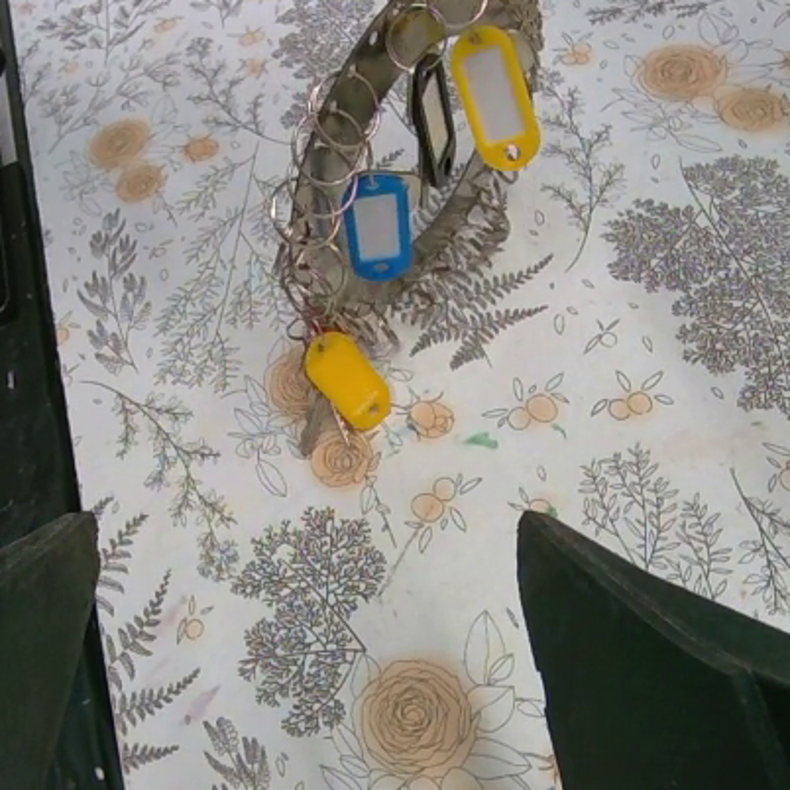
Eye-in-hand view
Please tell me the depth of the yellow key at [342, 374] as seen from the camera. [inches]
The range from the camera to the yellow key at [342, 374] is 11 inches.

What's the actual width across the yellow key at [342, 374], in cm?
Side to side, the width of the yellow key at [342, 374] is about 2 centimeters.

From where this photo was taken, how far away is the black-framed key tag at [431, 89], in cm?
From the viewpoint of this photo, the black-framed key tag at [431, 89] is 25 centimeters away.

